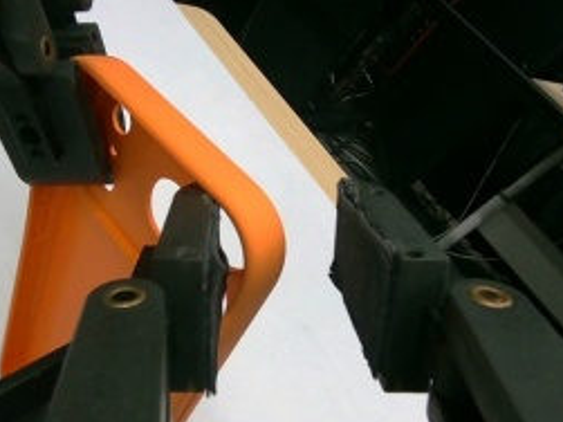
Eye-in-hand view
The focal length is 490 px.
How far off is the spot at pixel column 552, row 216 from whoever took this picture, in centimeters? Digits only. 185.9
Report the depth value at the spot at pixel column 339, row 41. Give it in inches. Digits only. 60.9
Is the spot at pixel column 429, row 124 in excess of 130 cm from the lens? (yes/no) Yes
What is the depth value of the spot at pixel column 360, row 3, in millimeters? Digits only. 1462
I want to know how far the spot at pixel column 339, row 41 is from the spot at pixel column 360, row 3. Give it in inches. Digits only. 5.2
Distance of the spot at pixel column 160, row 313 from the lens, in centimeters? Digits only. 6.0
